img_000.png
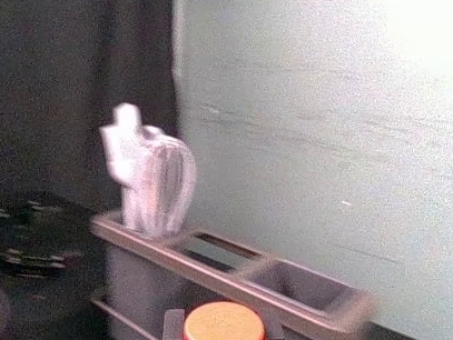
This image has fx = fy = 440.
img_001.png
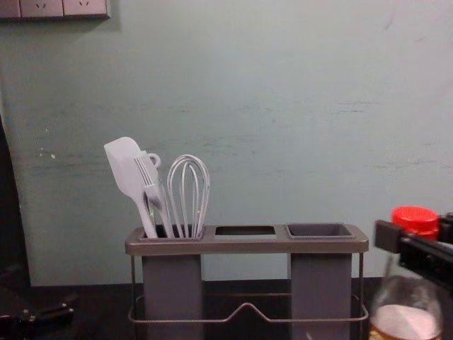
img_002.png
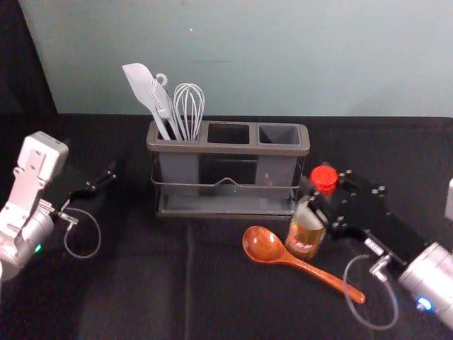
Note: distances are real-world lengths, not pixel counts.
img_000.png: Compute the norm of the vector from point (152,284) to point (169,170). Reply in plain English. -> Between point (152,284) and point (169,170), the distance is 9.7 centimeters.
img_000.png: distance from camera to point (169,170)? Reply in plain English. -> The z-distance from the camera to point (169,170) is 36.6 centimeters.
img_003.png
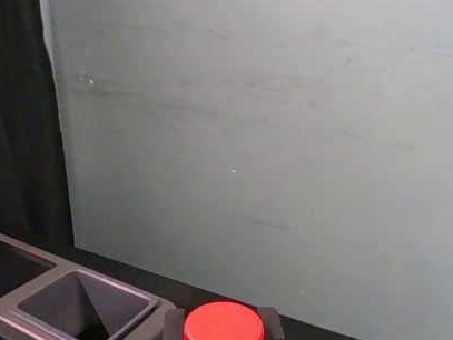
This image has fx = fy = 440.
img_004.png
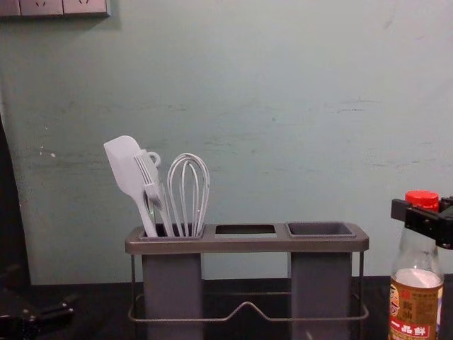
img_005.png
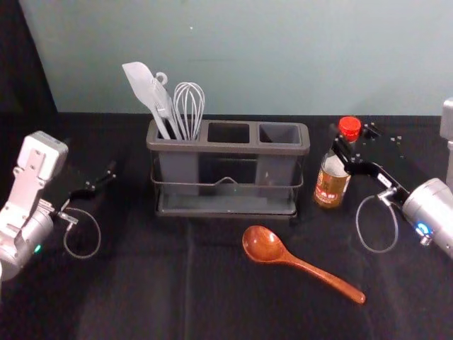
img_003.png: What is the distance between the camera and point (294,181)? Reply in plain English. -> From where the picture was taken, point (294,181) is about 75.4 centimeters away.
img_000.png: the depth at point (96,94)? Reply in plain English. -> Seen from the camera, point (96,94) lies at a depth of 93.6 centimeters.
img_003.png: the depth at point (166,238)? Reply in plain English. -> From where the picture was taken, point (166,238) is about 91.2 centimeters away.
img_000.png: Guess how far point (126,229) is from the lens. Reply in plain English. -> Point (126,229) is at a depth of 36.9 centimeters.
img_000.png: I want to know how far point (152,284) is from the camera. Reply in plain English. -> Relative to the camera, point (152,284) sits at a depth of 36.8 centimeters.
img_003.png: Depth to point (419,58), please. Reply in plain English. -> Along the camera's viewing axis, point (419,58) is 62.2 centimeters out.
